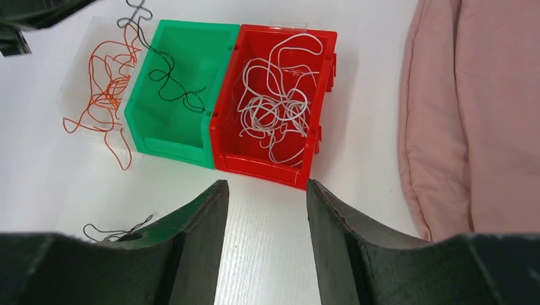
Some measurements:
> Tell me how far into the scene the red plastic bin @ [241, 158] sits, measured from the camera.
In this image, the depth of the red plastic bin @ [241, 158] is roughly 0.327 meters.
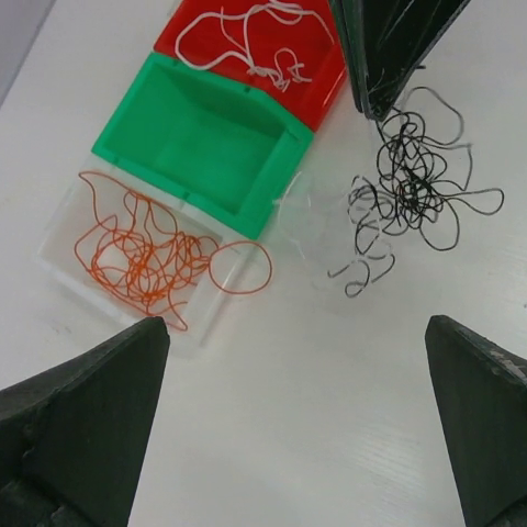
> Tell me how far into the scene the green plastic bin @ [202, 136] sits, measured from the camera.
In this image, the depth of the green plastic bin @ [202, 136] is roughly 0.524 meters.
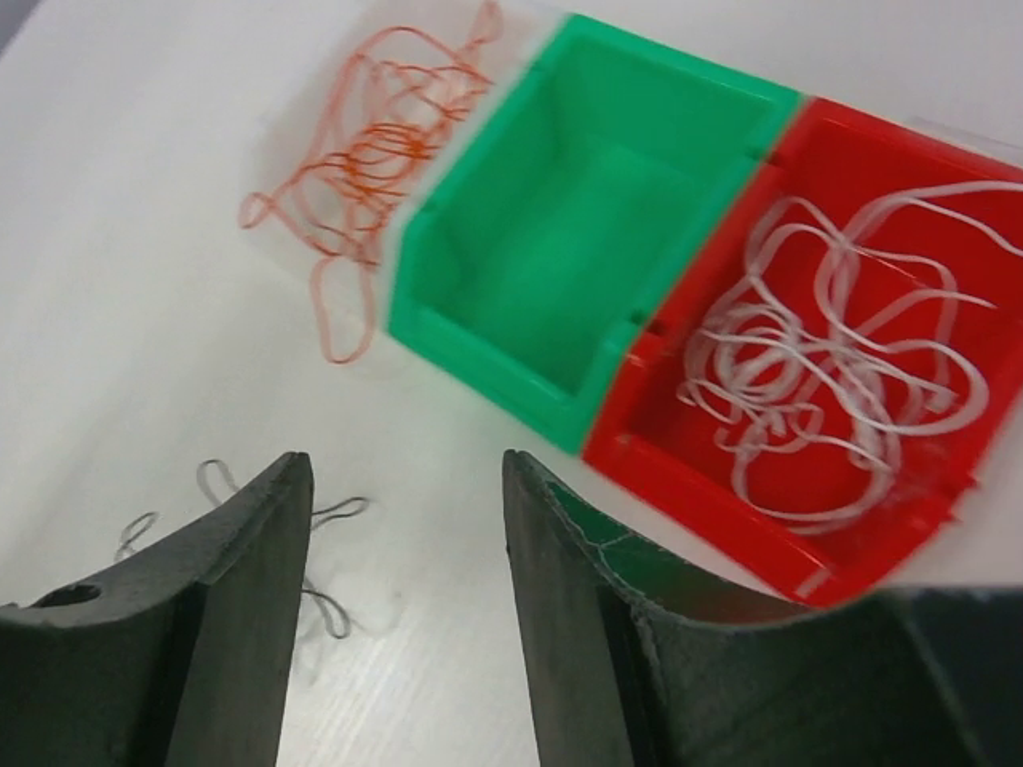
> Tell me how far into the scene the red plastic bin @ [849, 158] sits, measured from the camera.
In this image, the depth of the red plastic bin @ [849, 158] is roughly 0.289 meters.
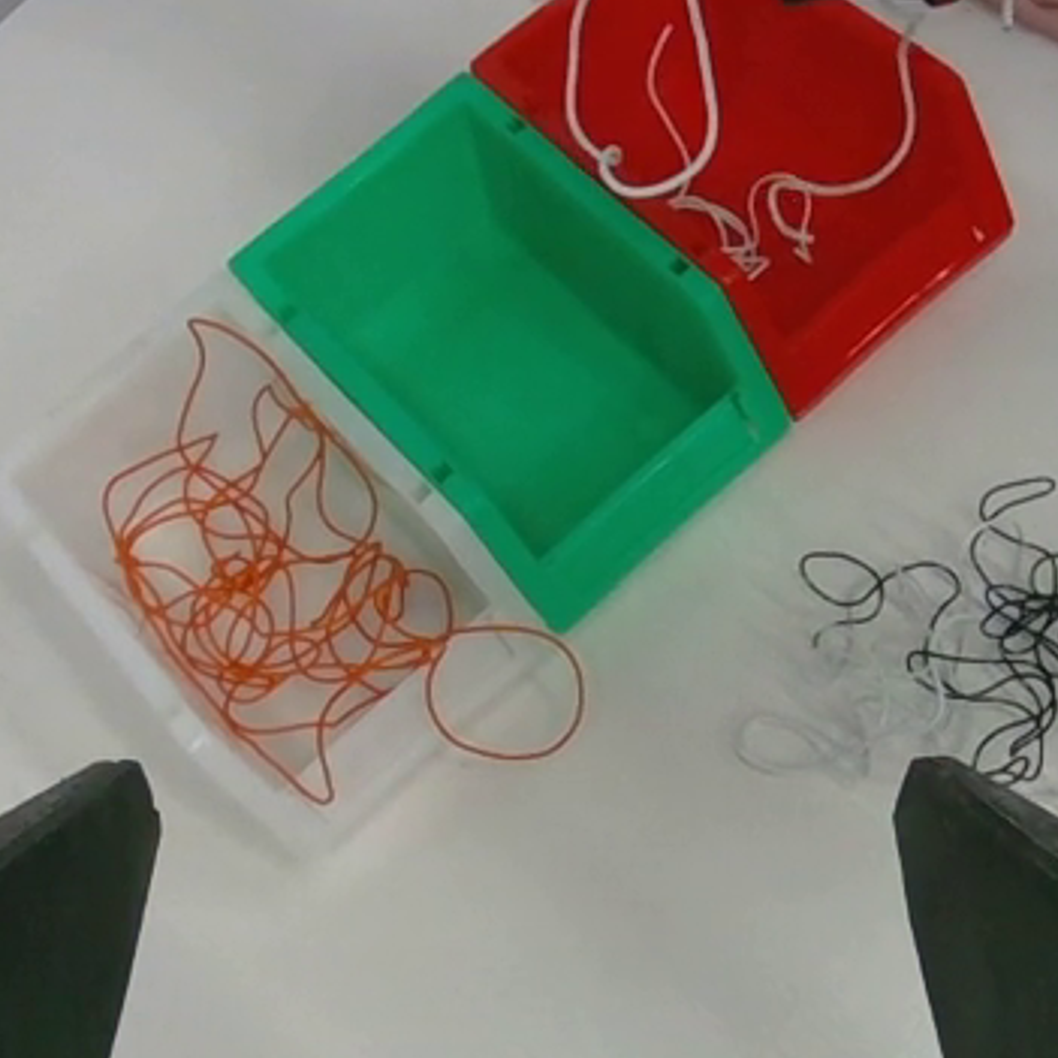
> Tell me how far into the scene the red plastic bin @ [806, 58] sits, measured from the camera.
In this image, the depth of the red plastic bin @ [806, 58] is roughly 0.512 meters.
